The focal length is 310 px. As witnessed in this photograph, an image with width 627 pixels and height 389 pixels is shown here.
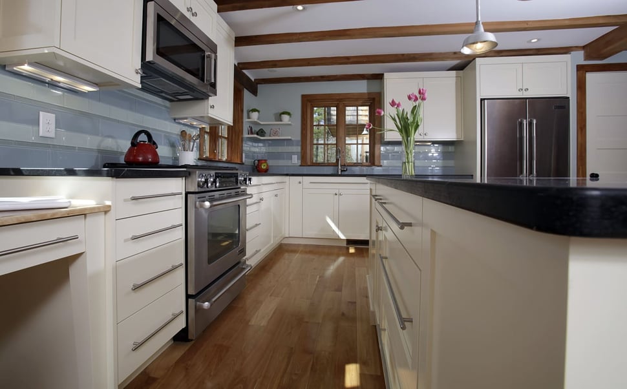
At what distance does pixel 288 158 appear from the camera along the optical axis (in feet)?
15.5

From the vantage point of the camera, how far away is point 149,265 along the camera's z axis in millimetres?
1405

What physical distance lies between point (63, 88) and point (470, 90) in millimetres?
3957

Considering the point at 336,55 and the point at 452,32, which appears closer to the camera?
the point at 452,32

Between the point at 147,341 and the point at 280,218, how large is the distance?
100 inches

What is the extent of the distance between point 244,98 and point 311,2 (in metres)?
1.92

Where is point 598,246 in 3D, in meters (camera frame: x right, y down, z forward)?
(0.21, 0.04, 0.23)

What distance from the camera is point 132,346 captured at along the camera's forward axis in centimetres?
130

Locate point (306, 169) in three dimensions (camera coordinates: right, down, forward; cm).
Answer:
(-10, -38, 466)

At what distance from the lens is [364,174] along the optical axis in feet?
14.4

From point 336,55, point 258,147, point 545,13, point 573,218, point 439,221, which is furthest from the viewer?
point 258,147

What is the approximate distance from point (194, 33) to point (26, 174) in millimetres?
1459

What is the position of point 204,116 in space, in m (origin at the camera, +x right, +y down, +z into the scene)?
(-0.92, -0.66, 2.60)

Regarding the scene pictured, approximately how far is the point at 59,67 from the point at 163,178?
725 millimetres

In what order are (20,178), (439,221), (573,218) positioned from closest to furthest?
(573,218)
(439,221)
(20,178)

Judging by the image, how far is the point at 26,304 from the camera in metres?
1.19

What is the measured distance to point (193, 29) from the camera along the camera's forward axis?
7.23 ft

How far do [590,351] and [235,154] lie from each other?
4002 millimetres

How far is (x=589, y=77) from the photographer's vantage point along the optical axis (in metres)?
3.67

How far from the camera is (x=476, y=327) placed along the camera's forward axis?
407 mm

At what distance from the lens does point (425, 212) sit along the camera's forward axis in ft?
2.12

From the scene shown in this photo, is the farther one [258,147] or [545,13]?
[258,147]

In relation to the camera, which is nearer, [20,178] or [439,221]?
[439,221]
